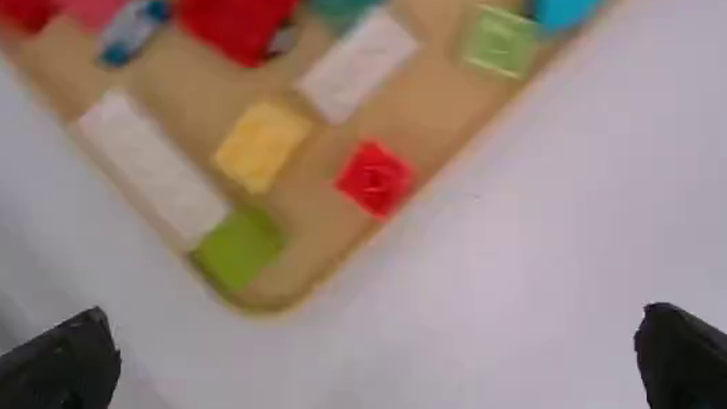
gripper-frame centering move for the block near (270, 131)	0.057 metres to the left, 0.051 metres down
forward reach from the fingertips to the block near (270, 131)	0.193 metres
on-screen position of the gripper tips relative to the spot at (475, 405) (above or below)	above
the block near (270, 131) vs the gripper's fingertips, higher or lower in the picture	higher
